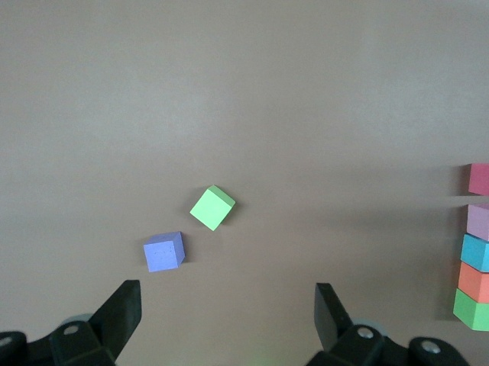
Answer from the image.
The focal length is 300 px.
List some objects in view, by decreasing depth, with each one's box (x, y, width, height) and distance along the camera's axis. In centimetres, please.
- light blue cube: [144, 232, 41, 40], 59.4 cm
- green cube: [454, 288, 35, 43], 59.1 cm
- green cube: [190, 185, 45, 46], 57.3 cm

